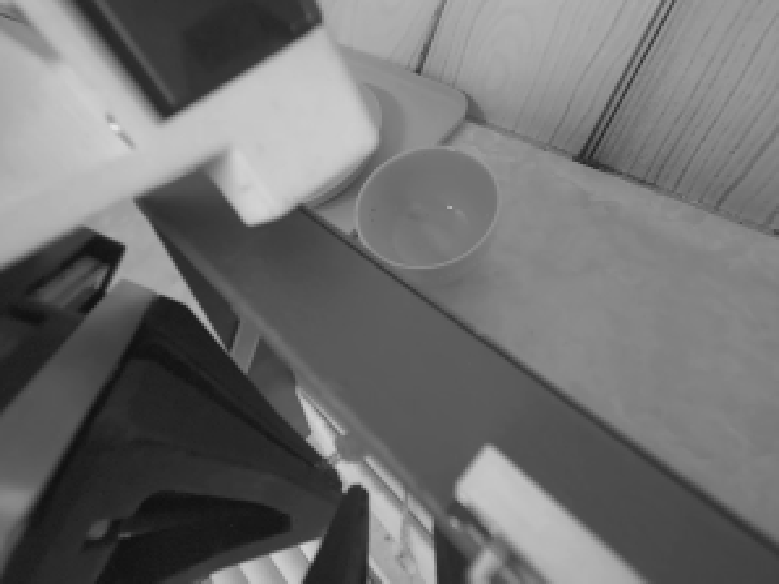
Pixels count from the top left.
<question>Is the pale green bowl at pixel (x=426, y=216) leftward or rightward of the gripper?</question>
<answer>My answer: right.</answer>
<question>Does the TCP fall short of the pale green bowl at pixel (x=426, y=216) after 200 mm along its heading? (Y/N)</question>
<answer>Y.</answer>
